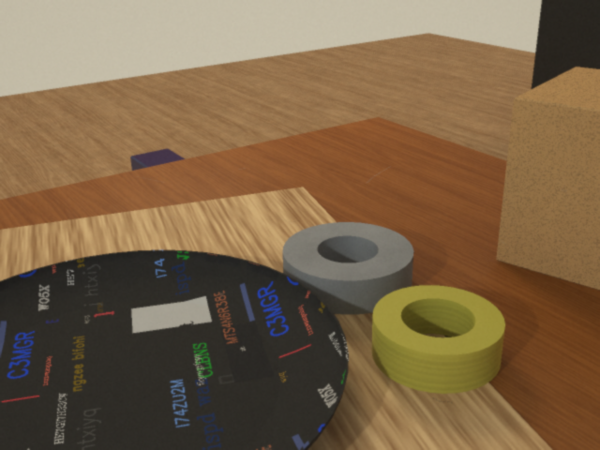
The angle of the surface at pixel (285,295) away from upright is 58 deg.
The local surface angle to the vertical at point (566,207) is 0 deg.
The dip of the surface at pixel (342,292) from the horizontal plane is 90 deg.
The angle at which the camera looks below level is 25 deg.
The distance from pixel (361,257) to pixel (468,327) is 9 cm.
